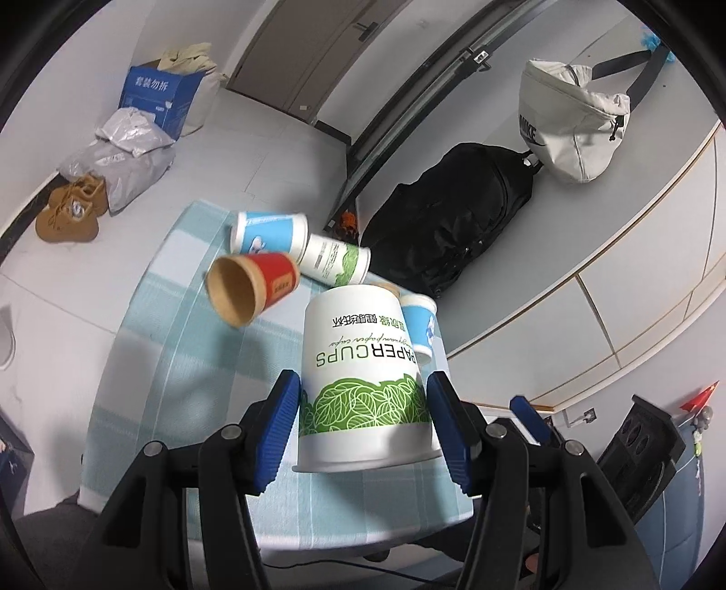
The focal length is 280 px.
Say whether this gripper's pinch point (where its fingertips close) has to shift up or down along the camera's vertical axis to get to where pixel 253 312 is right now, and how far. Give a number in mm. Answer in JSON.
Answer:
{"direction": "up", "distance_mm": 32}

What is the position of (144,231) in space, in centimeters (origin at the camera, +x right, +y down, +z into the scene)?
(-64.4, -22.8, 62.0)

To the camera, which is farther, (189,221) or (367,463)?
(189,221)

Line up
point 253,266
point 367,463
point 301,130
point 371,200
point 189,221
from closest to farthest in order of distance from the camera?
point 367,463 < point 253,266 < point 189,221 < point 371,200 < point 301,130

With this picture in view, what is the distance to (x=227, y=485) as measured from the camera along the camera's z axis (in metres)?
0.053

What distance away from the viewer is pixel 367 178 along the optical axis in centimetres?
93.8

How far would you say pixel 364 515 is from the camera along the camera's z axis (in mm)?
208

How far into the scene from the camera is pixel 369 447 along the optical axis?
87 millimetres

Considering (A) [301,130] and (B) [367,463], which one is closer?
(B) [367,463]

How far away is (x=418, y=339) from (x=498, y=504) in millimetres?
284

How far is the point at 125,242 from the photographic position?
56.4cm

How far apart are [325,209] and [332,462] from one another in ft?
4.219

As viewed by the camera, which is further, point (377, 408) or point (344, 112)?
point (344, 112)

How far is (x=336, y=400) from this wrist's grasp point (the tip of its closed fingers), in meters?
0.035

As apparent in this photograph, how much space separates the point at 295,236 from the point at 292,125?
74.42 inches

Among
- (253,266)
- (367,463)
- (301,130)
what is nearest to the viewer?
(367,463)

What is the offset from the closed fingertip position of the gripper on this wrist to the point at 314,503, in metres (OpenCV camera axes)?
(-0.040, 0.131, 0.063)

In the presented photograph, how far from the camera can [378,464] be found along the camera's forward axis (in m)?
0.086

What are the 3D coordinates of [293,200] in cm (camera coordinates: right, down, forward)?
(-29.8, -47.4, 114.2)

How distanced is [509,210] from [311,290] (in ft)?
1.253

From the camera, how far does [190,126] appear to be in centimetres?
92.2

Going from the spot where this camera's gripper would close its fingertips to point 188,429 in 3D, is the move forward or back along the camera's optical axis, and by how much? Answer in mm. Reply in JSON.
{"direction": "forward", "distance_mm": 39}

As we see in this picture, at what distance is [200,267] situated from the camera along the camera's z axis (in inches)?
10.09

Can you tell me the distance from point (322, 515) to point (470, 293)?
49.8 cm

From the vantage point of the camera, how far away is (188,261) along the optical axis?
0.249 meters

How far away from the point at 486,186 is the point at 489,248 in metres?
0.147

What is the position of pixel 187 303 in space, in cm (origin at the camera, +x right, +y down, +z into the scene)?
(-16.4, -0.5, 22.7)
